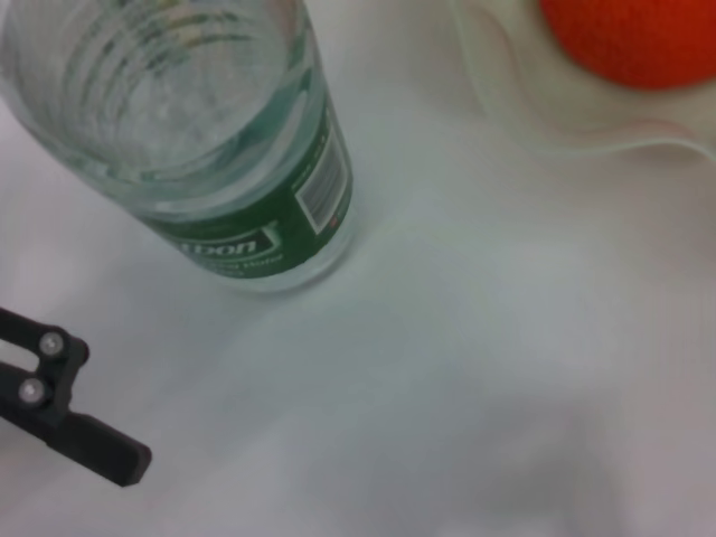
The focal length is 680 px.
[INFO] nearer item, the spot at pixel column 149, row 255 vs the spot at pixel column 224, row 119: the spot at pixel column 224, row 119
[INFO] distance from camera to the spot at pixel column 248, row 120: 12.5 cm
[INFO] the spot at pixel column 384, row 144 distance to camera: 23.4 cm
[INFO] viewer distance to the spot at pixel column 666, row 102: 22.6 cm
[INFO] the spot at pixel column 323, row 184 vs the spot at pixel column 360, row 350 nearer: the spot at pixel column 323, row 184
